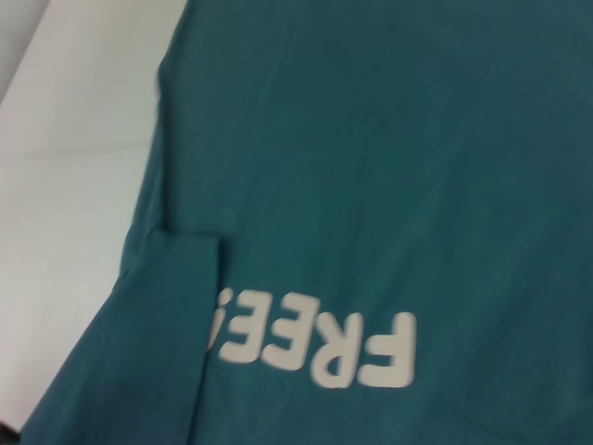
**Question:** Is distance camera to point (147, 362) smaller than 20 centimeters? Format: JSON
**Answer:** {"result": false}

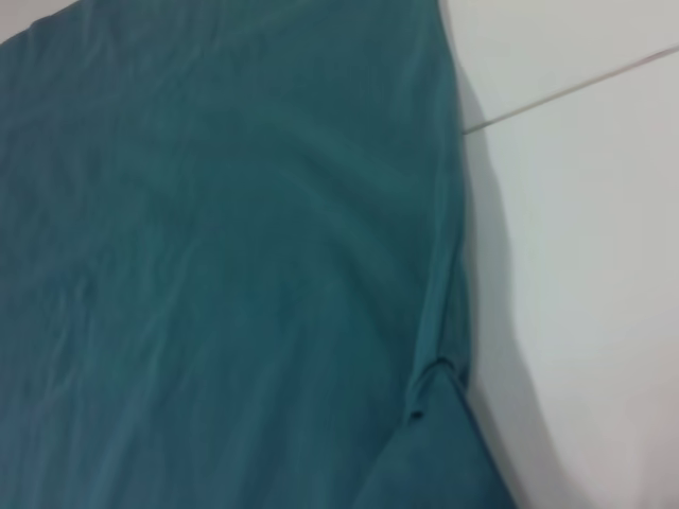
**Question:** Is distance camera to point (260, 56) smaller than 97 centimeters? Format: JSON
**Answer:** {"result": true}

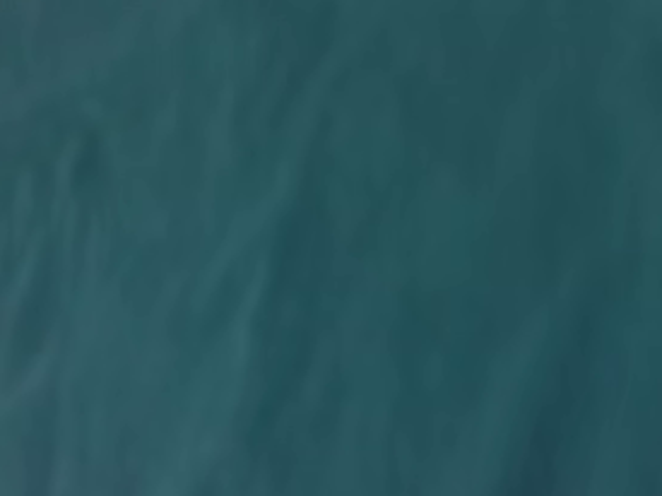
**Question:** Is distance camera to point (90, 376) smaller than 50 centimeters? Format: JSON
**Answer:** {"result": true}

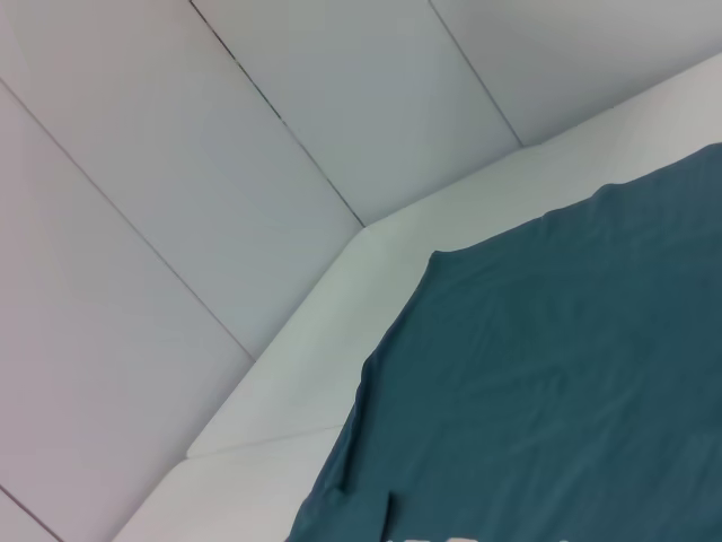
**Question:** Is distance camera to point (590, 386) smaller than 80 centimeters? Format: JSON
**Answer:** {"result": true}

